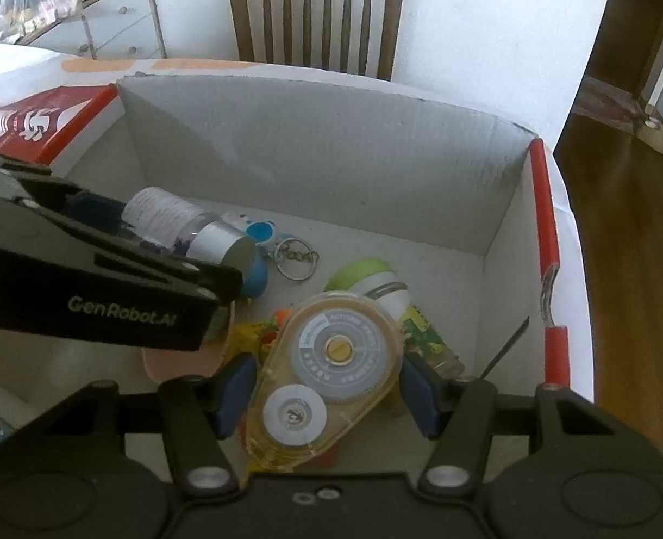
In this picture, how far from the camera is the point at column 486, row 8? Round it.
Looks like 81 centimeters.
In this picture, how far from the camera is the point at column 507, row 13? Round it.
Looks like 81 centimeters.
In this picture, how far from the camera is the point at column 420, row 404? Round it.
Looks like 10 centimeters.
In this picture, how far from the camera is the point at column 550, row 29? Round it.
Looks like 80 centimeters.
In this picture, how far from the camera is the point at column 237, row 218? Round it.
Looks like 28 centimeters.
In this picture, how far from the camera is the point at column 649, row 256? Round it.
Looks like 127 centimeters.
